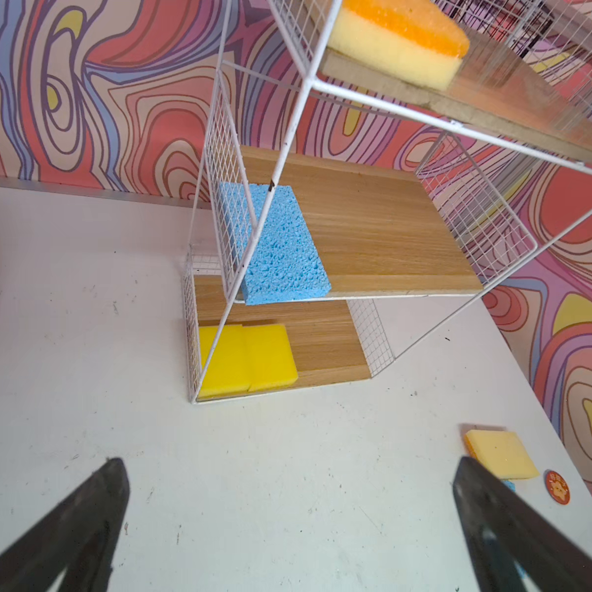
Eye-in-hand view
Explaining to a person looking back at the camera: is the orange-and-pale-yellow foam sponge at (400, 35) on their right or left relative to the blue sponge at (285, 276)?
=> Left
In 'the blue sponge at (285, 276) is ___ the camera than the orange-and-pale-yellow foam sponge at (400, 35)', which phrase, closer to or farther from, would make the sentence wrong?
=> Closer to
